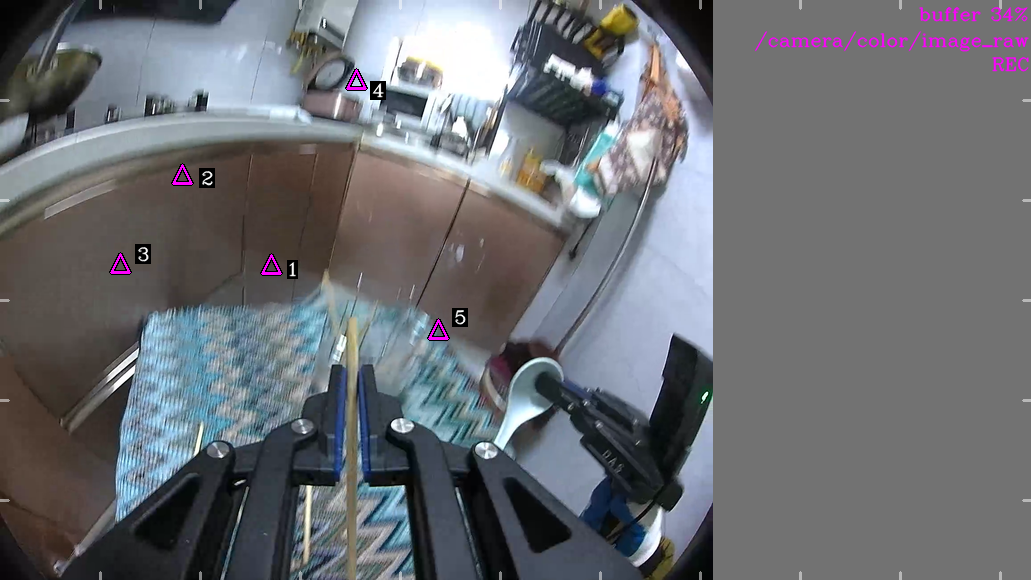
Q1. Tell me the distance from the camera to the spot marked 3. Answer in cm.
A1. 30.0 cm

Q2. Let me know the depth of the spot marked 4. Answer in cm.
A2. 121.7 cm

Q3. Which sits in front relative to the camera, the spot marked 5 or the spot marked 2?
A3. the spot marked 2

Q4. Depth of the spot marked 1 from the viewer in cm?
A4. 77.7 cm

